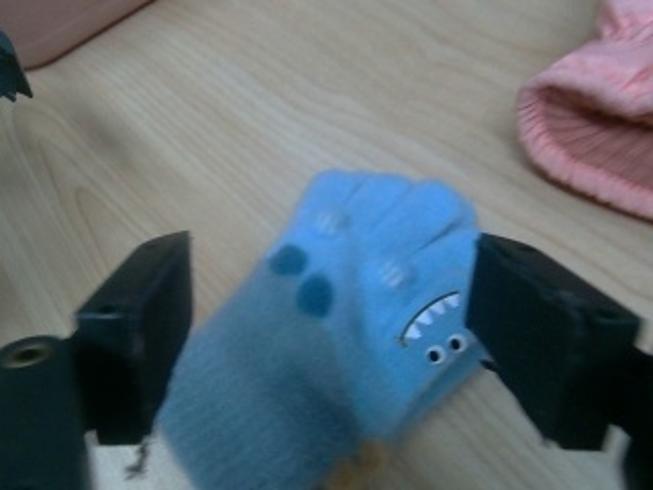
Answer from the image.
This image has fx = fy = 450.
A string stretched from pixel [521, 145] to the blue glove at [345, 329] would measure 11.8 cm.
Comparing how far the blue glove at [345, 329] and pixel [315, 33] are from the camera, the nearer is the blue glove at [345, 329].
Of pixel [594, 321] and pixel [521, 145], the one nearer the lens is pixel [594, 321].
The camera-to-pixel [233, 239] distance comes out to 18.7 cm.
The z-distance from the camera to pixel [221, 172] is 20.7 cm.
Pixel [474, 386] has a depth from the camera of 15.1 cm.
